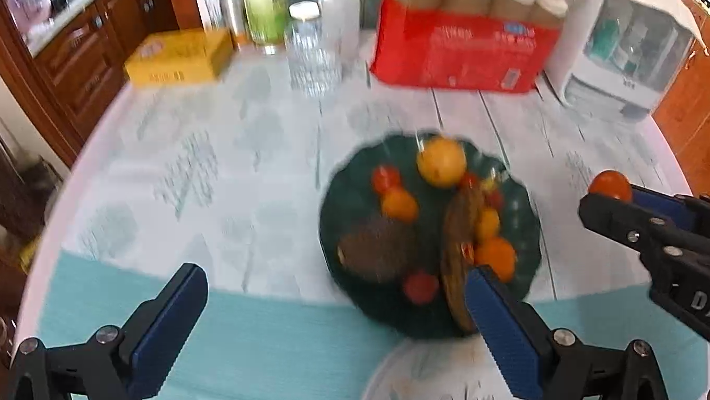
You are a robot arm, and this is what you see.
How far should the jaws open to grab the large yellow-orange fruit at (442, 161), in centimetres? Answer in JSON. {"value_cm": 5.5}
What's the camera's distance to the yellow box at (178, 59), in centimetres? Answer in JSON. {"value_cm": 45.4}
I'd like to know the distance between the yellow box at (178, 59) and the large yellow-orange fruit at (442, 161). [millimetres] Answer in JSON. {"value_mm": 425}
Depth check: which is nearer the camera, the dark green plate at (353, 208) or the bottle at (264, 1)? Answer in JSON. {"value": "dark green plate"}
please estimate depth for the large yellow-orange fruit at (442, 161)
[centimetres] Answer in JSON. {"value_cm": 32.6}
